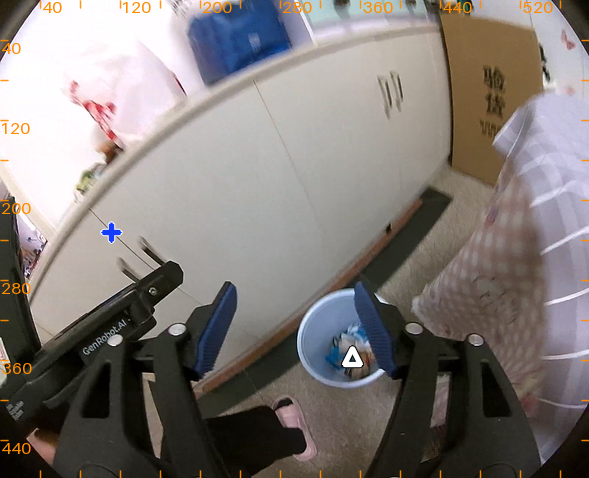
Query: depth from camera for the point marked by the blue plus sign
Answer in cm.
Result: 31.5 centimeters
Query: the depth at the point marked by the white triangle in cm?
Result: 60.0 centimeters
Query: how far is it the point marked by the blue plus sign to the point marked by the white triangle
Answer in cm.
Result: 70.0 centimeters
